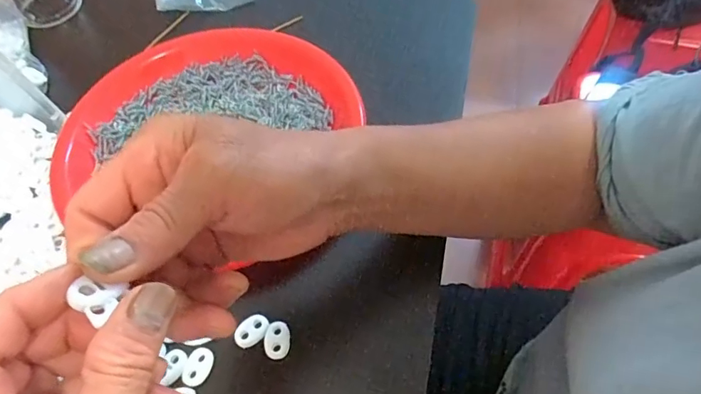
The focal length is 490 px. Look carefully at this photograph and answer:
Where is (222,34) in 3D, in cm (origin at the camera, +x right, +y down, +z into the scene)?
(-11.3, -14.3, 43.2)

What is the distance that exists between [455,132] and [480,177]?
0.03 m

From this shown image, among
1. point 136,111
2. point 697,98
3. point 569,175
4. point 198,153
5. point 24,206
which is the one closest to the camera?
point 198,153

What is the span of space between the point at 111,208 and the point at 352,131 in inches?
4.53

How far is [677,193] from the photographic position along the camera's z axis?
0.26 metres

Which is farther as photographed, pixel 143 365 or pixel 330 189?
pixel 330 189

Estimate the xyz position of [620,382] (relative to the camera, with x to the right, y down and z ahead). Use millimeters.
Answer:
(133, 91, 242)

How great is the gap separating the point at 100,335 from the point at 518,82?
5.824ft

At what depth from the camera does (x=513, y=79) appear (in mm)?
1722

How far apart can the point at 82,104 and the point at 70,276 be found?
264mm

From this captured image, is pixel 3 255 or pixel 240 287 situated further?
pixel 3 255

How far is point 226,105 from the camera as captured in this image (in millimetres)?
400

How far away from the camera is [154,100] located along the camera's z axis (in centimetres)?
41.6

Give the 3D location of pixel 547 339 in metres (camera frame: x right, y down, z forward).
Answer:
(0.154, 0.111, 0.383)

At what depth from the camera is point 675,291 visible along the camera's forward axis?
0.24 meters

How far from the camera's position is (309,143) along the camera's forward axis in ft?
0.75

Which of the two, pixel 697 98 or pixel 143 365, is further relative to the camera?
pixel 697 98

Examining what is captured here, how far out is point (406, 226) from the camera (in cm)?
28.5

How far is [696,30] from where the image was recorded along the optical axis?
0.82 meters

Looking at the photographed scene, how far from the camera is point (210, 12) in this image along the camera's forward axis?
484 mm

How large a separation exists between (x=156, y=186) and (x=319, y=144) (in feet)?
0.25

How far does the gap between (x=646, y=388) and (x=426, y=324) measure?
7.21 inches

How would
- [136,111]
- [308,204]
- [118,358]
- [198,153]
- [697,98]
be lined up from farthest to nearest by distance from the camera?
1. [136,111]
2. [697,98]
3. [308,204]
4. [198,153]
5. [118,358]
